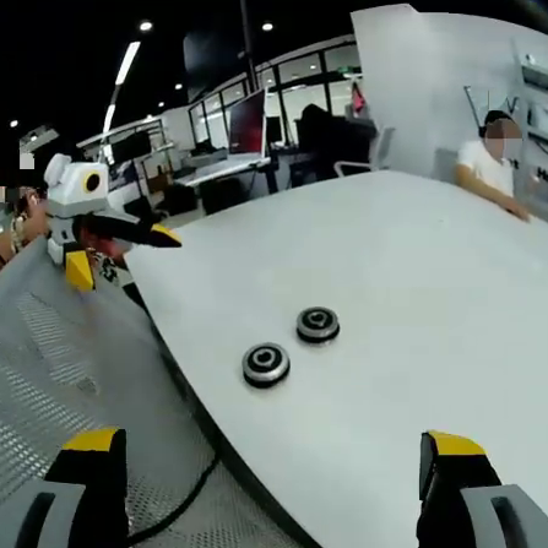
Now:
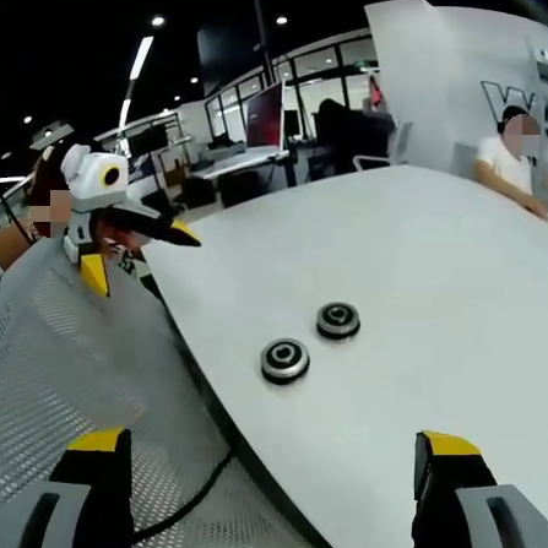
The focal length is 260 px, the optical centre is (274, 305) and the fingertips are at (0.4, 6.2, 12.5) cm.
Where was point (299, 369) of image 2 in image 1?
[280, 373]
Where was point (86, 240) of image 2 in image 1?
[71, 240]
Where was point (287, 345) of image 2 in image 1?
[268, 349]
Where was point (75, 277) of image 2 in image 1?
[59, 282]
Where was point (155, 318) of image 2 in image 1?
[138, 326]
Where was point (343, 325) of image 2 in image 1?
[323, 329]
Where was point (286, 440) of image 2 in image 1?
[270, 443]
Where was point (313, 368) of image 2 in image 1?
[294, 371]
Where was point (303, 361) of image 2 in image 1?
[283, 364]
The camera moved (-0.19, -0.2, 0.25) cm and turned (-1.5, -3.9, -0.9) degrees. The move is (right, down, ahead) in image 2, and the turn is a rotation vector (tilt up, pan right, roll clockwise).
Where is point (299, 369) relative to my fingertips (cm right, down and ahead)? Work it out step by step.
In image 1: (280, 373)
Lens distortion: small
Corrected for the turn = (280, 373) rotated by (1.5, 3.9, 0.9) degrees = (297, 366)
Disparity in y = 366 - 369 = -3 px, too small to triangulate
Depth ≈ 21.4 cm
Right of the camera ≈ 2.1 cm
Down from the camera ≈ 5.5 cm
From the fingertips = (right, down, depth) - fingertips = (2.1, 5.5, 21.4) - (0.4, 6.2, 12.5) = (1.7, -0.7, 8.9) cm
Between the fingers? no
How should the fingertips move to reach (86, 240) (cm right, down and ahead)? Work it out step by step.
In image 1: (71, 240)
Lens distortion: too large to triangulate
Depth ≈ 20.2 cm
Right of the camera ≈ -18.6 cm
Down from the camera ≈ -6.4 cm
From the fingertips = (right, down, depth) - fingertips = (-18.6, -6.4, 20.2) - (0.4, 6.2, 12.5) = (-19.0, -12.6, 7.7) cm
Between the fingers? no
